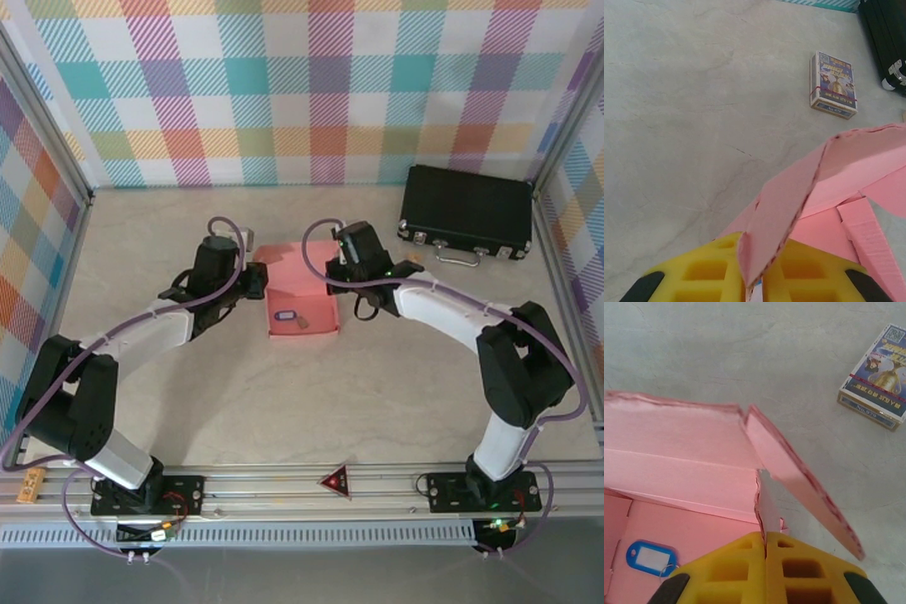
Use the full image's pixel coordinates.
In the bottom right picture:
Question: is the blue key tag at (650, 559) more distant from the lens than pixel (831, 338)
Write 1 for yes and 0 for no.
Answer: 0

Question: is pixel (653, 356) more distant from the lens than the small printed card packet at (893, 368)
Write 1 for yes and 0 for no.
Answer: 1

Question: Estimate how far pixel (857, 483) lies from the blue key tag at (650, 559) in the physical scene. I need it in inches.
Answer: 7 inches

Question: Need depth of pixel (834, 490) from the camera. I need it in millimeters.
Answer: 208 millimeters

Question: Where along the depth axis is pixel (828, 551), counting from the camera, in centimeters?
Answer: 19 centimeters

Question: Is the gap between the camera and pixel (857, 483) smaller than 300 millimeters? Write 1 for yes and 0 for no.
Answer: 1

